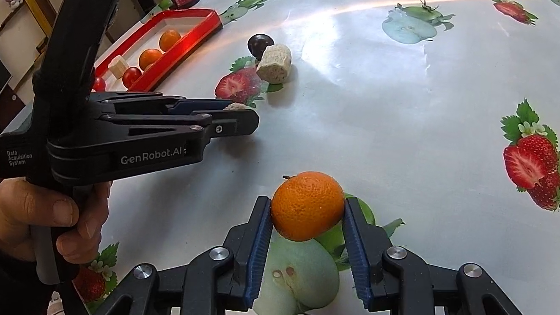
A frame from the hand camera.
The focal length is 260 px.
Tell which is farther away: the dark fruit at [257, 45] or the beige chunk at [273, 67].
The dark fruit
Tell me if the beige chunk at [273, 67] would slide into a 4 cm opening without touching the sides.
Yes
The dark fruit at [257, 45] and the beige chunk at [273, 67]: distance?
5.3 cm
